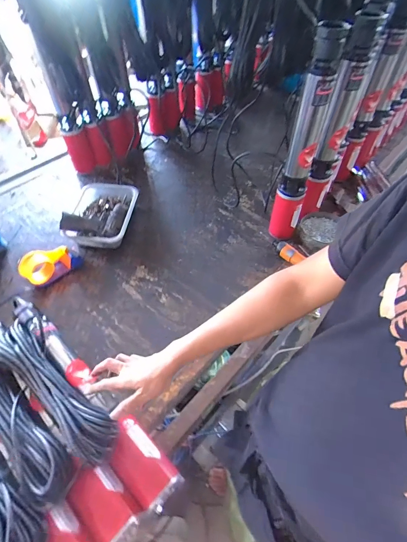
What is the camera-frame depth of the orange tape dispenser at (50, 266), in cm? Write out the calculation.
Opposite edges: (23, 278), (72, 249)
True size across the view ≈ 15.8 cm
Apparent size = √((72 − 23)² + (278 − 249)²) = 57 px
Focal length ≈ 310 px
Depth = focal length × true size ÷ apparent size = 310 × 15.8 ÷ 57 = 85.9 cm
